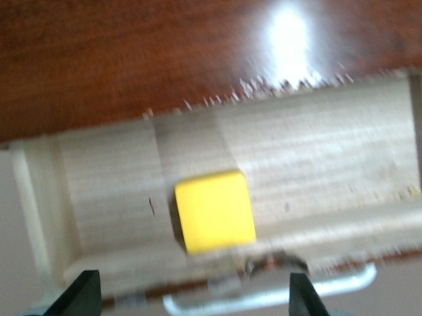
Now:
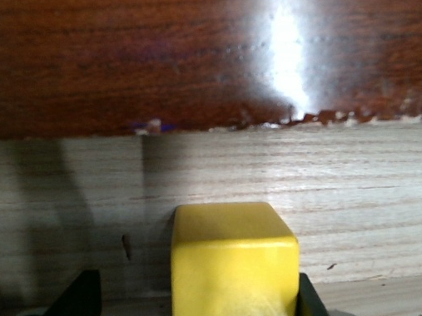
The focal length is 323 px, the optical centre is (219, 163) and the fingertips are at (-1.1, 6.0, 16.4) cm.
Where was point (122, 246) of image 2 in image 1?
[150, 206]
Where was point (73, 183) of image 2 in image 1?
[117, 169]
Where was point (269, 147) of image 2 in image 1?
[231, 132]
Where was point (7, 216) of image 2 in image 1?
[80, 193]
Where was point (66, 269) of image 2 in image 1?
[117, 224]
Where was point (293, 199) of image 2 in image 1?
[253, 165]
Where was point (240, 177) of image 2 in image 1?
[217, 153]
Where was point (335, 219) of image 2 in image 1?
[283, 174]
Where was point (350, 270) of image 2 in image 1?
[301, 210]
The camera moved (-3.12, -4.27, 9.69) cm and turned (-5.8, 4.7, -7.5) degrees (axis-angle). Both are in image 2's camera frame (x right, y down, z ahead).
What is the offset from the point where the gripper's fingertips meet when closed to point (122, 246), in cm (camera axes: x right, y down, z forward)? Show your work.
In image 1: (150, 206)
Lens distortion: small
With the camera's turn undone = (150, 206) rotated by (5.8, -4.7, 7.5) degrees = (119, 162)
Shift in y = 162 - 246 = -84 px
Pixels from centre = 162 - 163 = -1 px
Depth = (focal length × move down - pixels from centre × move ahead) / shift = (323 × (-4.27) - (-1) × 9.69) / (-84) = (-1379.21 - (-9.69)) / (-84) = -1369.52 / (-84) = 16.3 cm
Right of the camera = (x - centre x) × depth / focal length = (122 - 219) × 16.3 / 323 = -4.9 cm
Down from the camera = (y - centre y) × depth / focal length = (246 - 163) × 16.3 / 323 = 4.2 cm
From the fingertips = (right, down, depth) - fingertips = (-4.9, 4.2, 16.3) - (-1.1, 6.0, 16.4) = (-3.8, -1.8, -0.1) cm
Would closing now pinch that exact spot? maybe
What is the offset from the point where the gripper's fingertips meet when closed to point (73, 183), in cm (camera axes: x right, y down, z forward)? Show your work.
In image 1: (117, 169)
Lens distortion: small
With the camera's turn undone = (117, 169) rotated by (5.8, -4.7, 7.5) degrees = (89, 120)
Shift in y = 120 - 183 = -63 px
Pixels from centre = 120 - 163 = -43 px
Depth = (focal length × move down - pixels from centre × move ahead) / shift = (323 × (-4.27) - (-43) × 9.69) / (-63) = (-1379.21 - (-416.67)) / (-63) = -962.54 / (-63) = 15.3 cm
Right of the camera = (x - centre x) × depth / focal length = (73 - 219) × 15.3 / 323 = -6.9 cm
Down from the camera = (y - centre y) × depth / focal length = (183 - 163) × 15.3 / 323 = 0.9 cm
From the fingertips = (right, down, depth) - fingertips = (-6.9, 0.9, 15.3) - (-1.1, 6.0, 16.4) = (-5.8, -5.1, -1.1) cm
Would closing now pinch that exact spot? no
